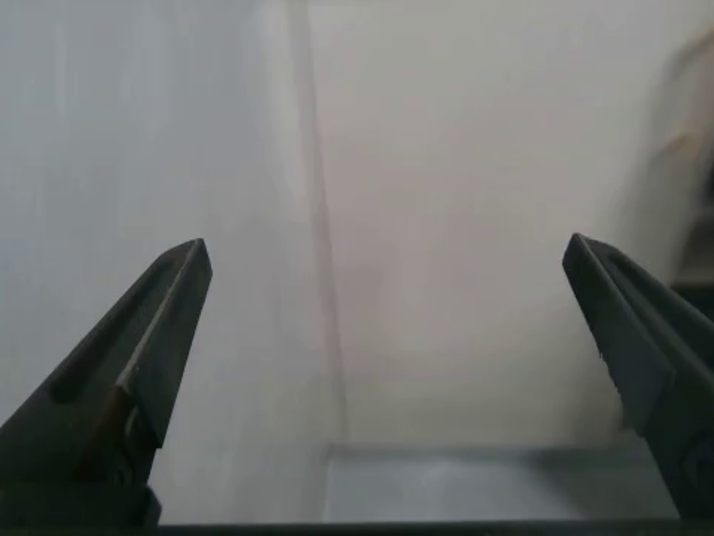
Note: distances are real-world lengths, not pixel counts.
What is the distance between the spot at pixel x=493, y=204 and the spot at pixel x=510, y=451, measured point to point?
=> Approx. 49.7 cm
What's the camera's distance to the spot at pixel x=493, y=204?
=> Approx. 51.5 cm
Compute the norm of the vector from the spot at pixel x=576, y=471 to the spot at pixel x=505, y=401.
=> Approx. 24.1 cm
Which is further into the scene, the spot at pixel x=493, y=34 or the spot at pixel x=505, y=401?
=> The spot at pixel x=505, y=401
